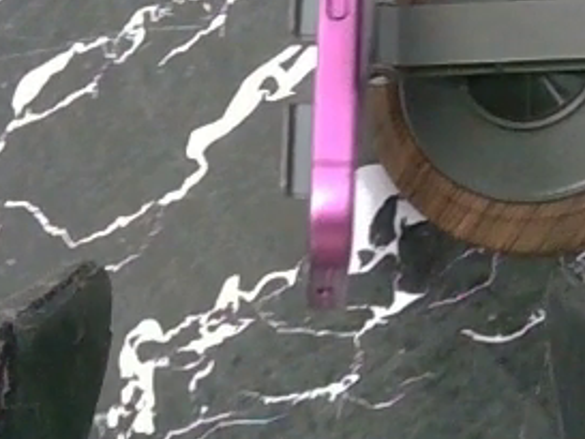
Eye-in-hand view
How far does the spot at (x=487, y=161) lie from the point of view of this shot (inches)? Reply in plain English. Seen from the camera, the spot at (x=487, y=161) lies at a depth of 9.0 inches.
Which one's further back, the spot at (x=163, y=101) or the spot at (x=301, y=418)? Reply in plain English. Between the spot at (x=301, y=418) and the spot at (x=163, y=101), the one that lies farther from the camera is the spot at (x=163, y=101).
Say the depth of the spot at (x=491, y=412). Measure in inches. Reply in plain English. From where the picture was taken, the spot at (x=491, y=412) is about 8.8 inches away.
Estimate depth: the spot at (x=193, y=324). Measure in inches. Reply in plain English. The range from the camera to the spot at (x=193, y=324) is 10.5 inches.
closest to cam between the spot at (x=20, y=392) and the spot at (x=380, y=277)? Reply in plain English. Out of the spot at (x=20, y=392) and the spot at (x=380, y=277), closest to the camera is the spot at (x=20, y=392).
